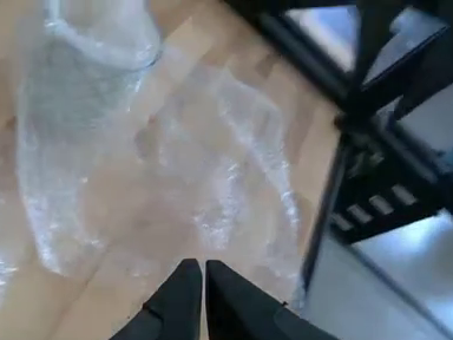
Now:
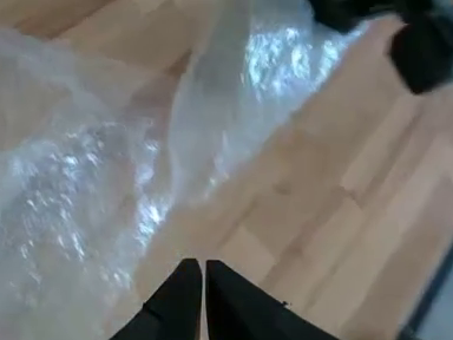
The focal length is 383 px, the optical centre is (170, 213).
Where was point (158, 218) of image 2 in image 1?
[7, 269]
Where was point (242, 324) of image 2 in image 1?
on the gripper
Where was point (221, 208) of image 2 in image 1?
[77, 248]
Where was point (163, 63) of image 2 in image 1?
out of view
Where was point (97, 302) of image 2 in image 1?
out of view
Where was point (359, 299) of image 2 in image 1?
hidden
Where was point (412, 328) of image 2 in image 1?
hidden
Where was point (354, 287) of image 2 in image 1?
hidden
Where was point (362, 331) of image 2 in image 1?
out of view
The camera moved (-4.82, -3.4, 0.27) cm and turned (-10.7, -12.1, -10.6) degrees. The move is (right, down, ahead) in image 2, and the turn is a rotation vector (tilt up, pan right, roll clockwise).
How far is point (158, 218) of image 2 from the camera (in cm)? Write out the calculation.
Match in image 1: (7, 269)
Lens distortion: small
Without the rotation = (7, 269) rotated by (10.7, 12.1, 10.6) degrees = (96, 174)
Disparity in x = 96 − 158 = -62 px
Pixels from centre = 96 − 170 = -74 px
Depth = (focal length × move right − pixels from centre × move ahead) ÷ disparity = (383 × (-4.82) − (-74) × 0.27) ÷ (-62) = (-1846.06 − (-19.98)) ÷ (-62) = -1826.08 ÷ (-62) = 29.5 cm
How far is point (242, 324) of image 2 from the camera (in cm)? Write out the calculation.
Match in image 1: it moves with the camera, so can't triangulate
Depth ≈ 6.9 cm
